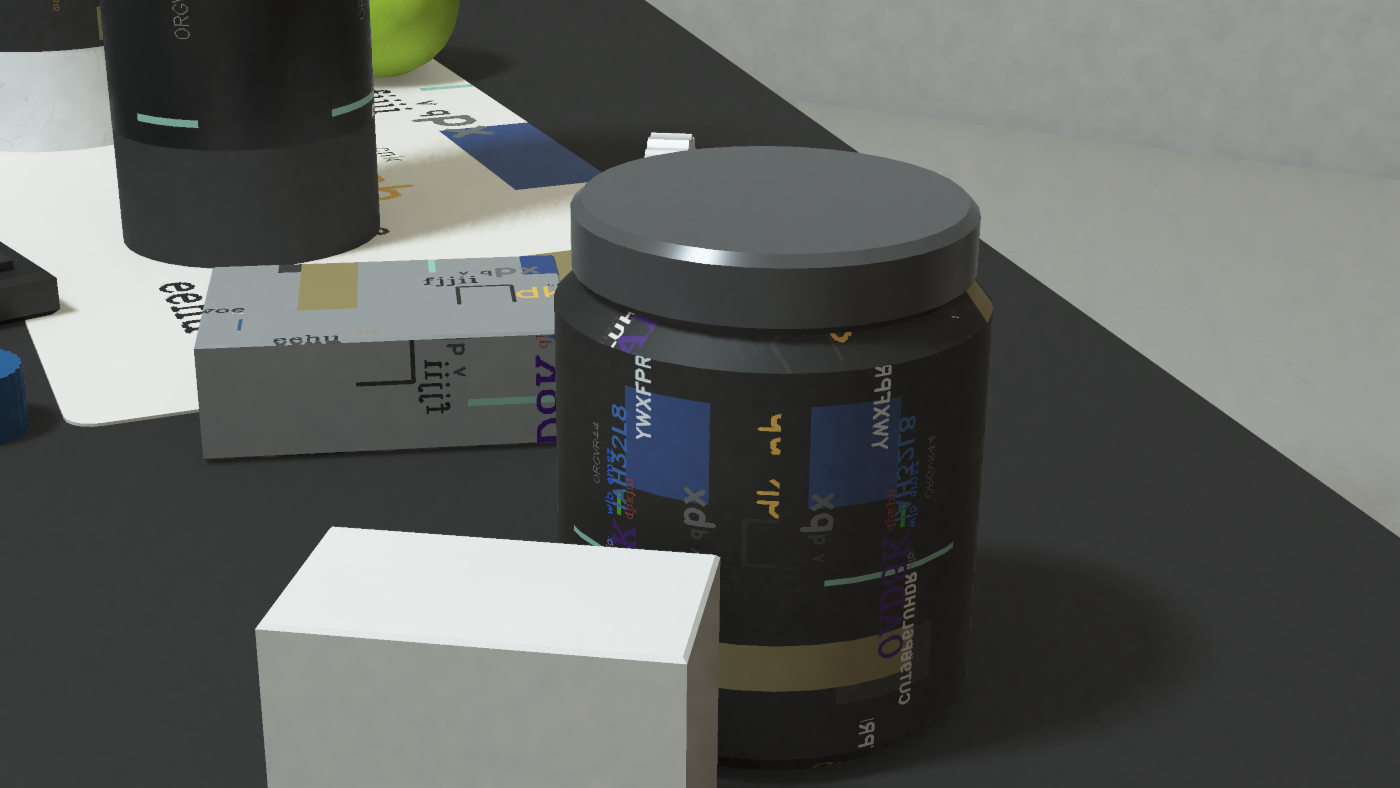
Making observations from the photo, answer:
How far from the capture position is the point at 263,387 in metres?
0.512

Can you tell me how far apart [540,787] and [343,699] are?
0.035 m

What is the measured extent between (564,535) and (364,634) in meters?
0.076

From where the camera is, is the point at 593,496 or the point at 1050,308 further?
the point at 1050,308

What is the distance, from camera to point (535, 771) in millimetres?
326

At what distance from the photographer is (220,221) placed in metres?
0.659

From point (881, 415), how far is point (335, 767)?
11.1 cm

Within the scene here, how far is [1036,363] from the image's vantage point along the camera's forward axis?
59.2 centimetres

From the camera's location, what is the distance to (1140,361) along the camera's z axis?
0.595 m

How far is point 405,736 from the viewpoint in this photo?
327 millimetres

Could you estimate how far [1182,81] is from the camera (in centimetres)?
415.0

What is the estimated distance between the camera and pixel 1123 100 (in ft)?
13.852

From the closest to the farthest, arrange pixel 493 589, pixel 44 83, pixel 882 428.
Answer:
pixel 493 589
pixel 882 428
pixel 44 83

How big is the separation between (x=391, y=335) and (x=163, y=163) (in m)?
0.181

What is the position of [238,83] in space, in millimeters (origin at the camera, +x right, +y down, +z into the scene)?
(-147, -99, 643)

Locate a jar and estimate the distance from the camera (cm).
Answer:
[787,424], 35.3 cm

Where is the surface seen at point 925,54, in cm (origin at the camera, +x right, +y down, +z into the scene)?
(49.2, -74.1, 440.1)

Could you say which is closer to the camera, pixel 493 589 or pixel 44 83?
pixel 493 589
